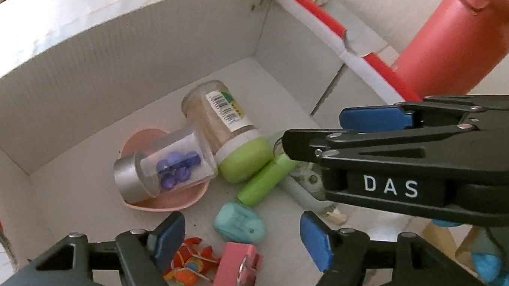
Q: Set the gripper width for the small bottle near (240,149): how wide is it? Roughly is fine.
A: around 3 cm
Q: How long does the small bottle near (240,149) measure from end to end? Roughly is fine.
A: around 8 cm
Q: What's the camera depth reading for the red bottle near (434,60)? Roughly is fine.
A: around 24 cm
